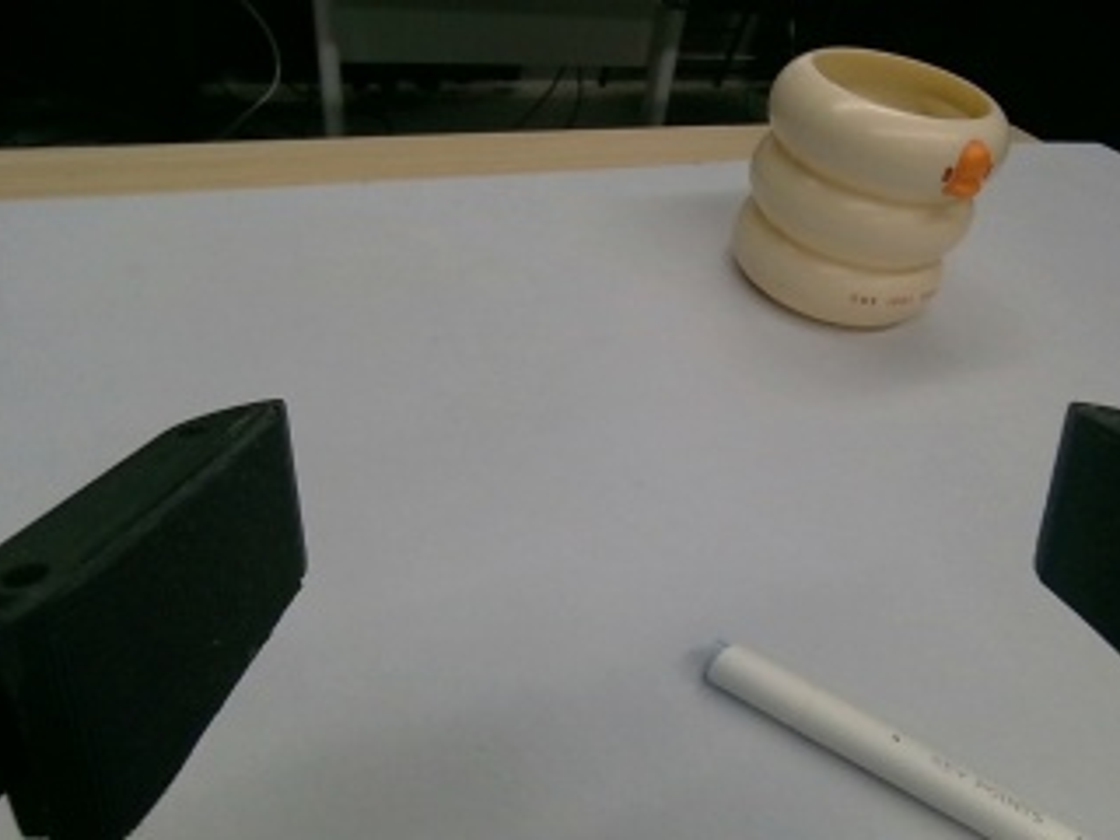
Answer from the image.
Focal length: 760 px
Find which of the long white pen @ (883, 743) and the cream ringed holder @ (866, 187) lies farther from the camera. The cream ringed holder
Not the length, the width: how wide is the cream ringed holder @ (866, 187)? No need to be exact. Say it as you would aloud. Ten centimetres
